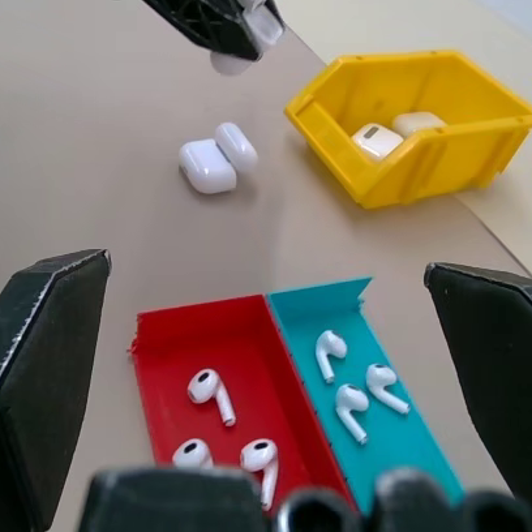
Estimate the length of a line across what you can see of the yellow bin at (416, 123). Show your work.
Real size ≈ 16.0 cm
Edge pixels: (349, 56), (479, 187)
Size in pixels = sqrt((479 - 349)^2 + (187 - 56)^2) = 185 px
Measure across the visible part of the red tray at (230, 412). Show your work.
Real size ≈ 7.9 cm
Edge pixels: (149, 431), (305, 396)
Size in pixels = sqrt((305 - 149)^2 + (431 - 396)^2) = 160 px
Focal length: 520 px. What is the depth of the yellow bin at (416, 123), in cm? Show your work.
Depth = focal length * real size / size in pixels = 520 * 16.0 / 185 = 45.0 cm
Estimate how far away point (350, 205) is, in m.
0.402
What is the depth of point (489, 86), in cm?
46.1
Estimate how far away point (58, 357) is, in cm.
7.1
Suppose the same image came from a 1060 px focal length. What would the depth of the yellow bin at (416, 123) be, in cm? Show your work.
Depth = focal length * real size / size in pixels = 1060 * 16.0 / 185 = 91.7 cm
